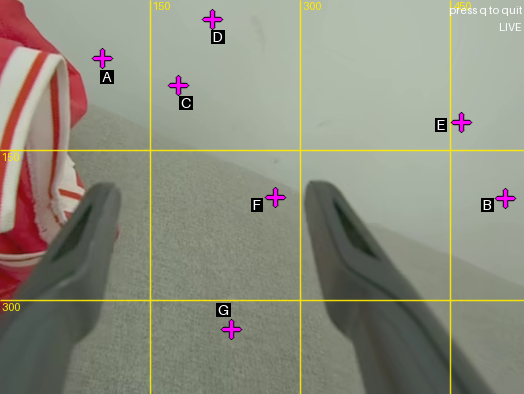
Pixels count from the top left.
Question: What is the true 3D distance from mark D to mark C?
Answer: roughly 10.6cm

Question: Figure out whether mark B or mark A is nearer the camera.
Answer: mark A

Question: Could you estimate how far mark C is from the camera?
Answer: roughly 65.3cm

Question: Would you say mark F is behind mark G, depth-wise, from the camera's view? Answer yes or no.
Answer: yes

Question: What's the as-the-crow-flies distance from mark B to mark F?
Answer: roughly 58.9cm

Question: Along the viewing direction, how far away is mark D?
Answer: roughly 60.6cm

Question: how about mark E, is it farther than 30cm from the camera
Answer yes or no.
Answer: yes

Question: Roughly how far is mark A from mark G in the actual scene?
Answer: roughly 48.6cm

